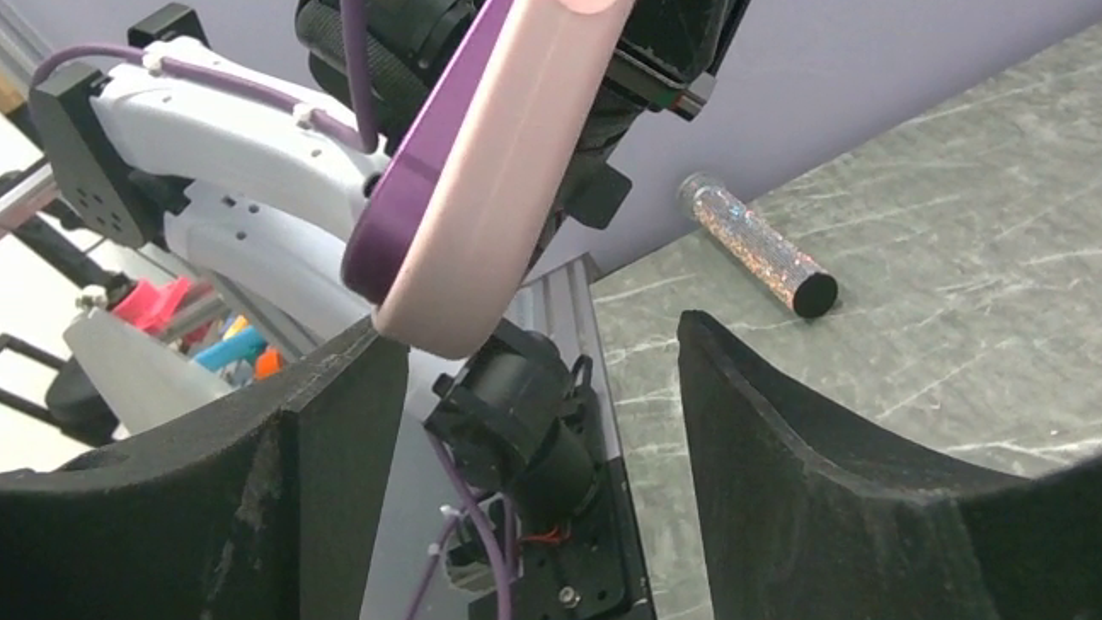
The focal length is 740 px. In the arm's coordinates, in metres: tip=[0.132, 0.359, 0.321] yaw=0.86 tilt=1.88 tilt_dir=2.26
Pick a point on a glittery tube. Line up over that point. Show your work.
Glittery tube: pixel (787, 271)
Spot straight below the gripper: below the picture
Offset right in the picture ≈ 0.049 m
Offset up in the picture ≈ 0.346 m
Picture right, in the arm's axes = (cos(yaw), sin(yaw)) = (cos(0.86), sin(0.86)) = (0.652, 0.758)
Picture up, in the arm's axes = (-sin(yaw), cos(yaw)) = (-0.758, 0.652)
Move = offset right · picture right + offset up · picture up = 0.049 · (0.652, 0.758) + 0.346 · (-0.758, 0.652) = (-0.230, 0.263) m
New position = tip + move = (0.132, 0.359) + (-0.230, 0.263) = (-0.098, 0.622) m
Length of the move = √((-0.230)² + 0.263²) = 0.349 m
Lined up already (within 0.02 m)? 0.349 ≥ 0.02, so no
